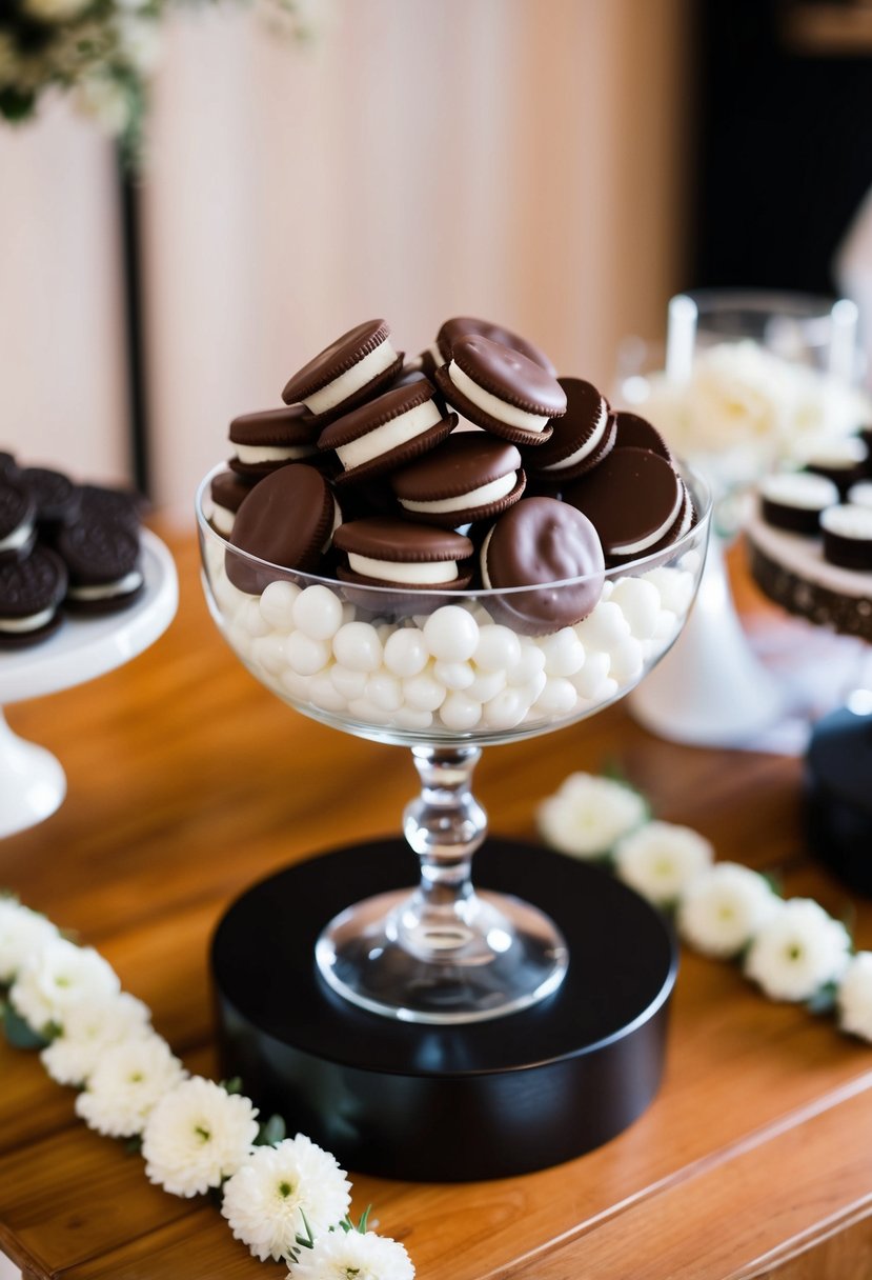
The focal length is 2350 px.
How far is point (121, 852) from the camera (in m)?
1.106
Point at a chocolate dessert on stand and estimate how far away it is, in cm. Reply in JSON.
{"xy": [446, 676], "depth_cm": 80.6}
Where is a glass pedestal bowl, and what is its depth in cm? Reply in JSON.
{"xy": [446, 733], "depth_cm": 83.5}
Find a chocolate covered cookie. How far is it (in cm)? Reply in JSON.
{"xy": [542, 566], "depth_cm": 80.8}
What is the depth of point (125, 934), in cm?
103.9
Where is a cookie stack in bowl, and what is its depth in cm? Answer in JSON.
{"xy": [449, 474], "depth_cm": 82.1}
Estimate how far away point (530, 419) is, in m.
0.838
